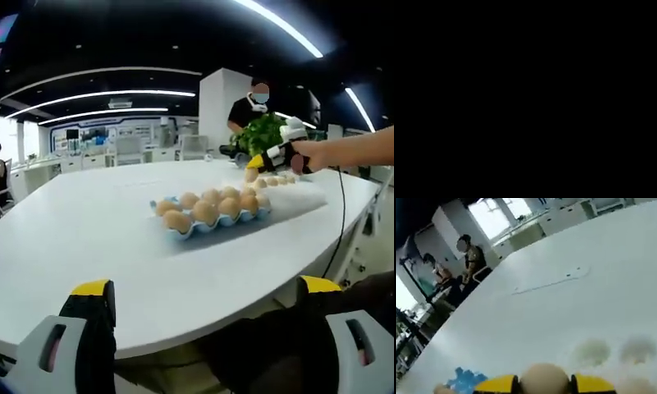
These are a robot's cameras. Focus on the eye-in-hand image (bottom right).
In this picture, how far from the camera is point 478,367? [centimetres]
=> about 34.7 centimetres
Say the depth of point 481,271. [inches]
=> about 90.5 inches
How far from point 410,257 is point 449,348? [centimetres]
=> about 164.7 centimetres
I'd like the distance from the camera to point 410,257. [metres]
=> about 1.595 metres
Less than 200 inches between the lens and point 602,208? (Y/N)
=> Y
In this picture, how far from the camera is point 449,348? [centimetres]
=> about 53.1 centimetres
